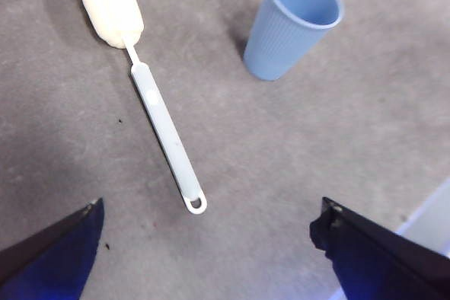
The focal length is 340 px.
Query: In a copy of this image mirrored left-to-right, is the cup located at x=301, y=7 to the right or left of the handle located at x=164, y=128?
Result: left
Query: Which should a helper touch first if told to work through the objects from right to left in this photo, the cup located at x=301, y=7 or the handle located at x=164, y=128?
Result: the cup
